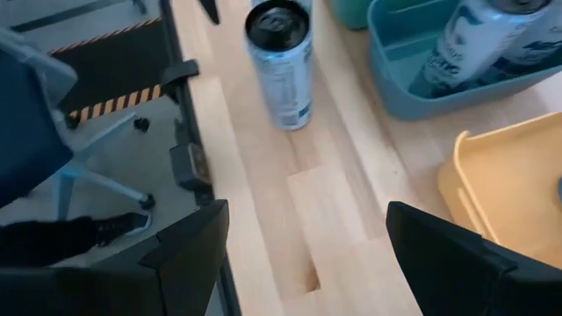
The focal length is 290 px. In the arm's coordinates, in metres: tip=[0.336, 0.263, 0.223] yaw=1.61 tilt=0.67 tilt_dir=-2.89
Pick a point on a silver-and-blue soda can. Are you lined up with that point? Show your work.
Silver-and-blue soda can: pixel (488, 22)
Going straight down, the gripper lands at: (324, 234)
Error right in the image ~ 0.137 m
Error up in the image ~ 0.154 m
Image right, in the arm's axes = (cos(yaw), sin(yaw)) = (cos(1.61), sin(1.61)) = (-0.039, 0.999)
Image up, in the arm's axes = (-sin(yaw), cos(yaw)) = (-0.999, -0.039)
Move = error right * image right + error up * image up = 0.137 * (-0.039, 0.999) + 0.154 * (-0.999, -0.039) = (-0.159, 0.131) m
Goal = tip + move = (0.336, 0.263) + (-0.159, 0.131) = (0.177, 0.394) m
Distance to move = sqrt((-0.159)**2 + 0.131**2) = 0.206 m
Lined up (within 0.02 m)? 0.206 >= 0.02, so no
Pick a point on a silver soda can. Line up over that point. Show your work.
Silver soda can: pixel (277, 20)
Going straight down, the gripper lands at: (324, 234)
Error right in the image ~ -0.028 m
Error up in the image ~ 0.163 m
Image right, in the arm's axes = (cos(yaw), sin(yaw)) = (cos(1.61), sin(1.61)) = (-0.039, 0.999)
Image up, in the arm's axes = (-sin(yaw), cos(yaw)) = (-0.999, -0.039)
Move = error right * image right + error up * image up = -0.028 * (-0.039, 0.999) + 0.163 * (-0.999, -0.039) = (-0.162, -0.034) m
Goal = tip + move = (0.336, 0.263) + (-0.162, -0.034) = (0.174, 0.229) m
Distance to move = sqrt((-0.162)**2 + (-0.034)**2) = 0.166 m
Lined up before moving (within 0.02 m)? 0.166 >= 0.02, so no
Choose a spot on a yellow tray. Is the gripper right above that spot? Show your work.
Yellow tray: pixel (500, 174)
Going straight down, the gripper lands at: (324, 234)
Error right in the image ~ 0.204 m
Error up in the image ~ 0.066 m
Image right, in the arm's axes = (cos(yaw), sin(yaw)) = (cos(1.61), sin(1.61)) = (-0.039, 0.999)
Image up, in the arm's axes = (-sin(yaw), cos(yaw)) = (-0.999, -0.039)
Move = error right * image right + error up * image up = 0.204 * (-0.039, 0.999) + 0.066 * (-0.999, -0.039) = (-0.074, 0.201) m
Goal = tip + move = (0.336, 0.263) + (-0.074, 0.201) = (0.262, 0.464) m
Distance to move = sqrt((-0.074)**2 + 0.201**2) = 0.214 m
Lined up (within 0.02 m)? 0.214 >= 0.02, so no
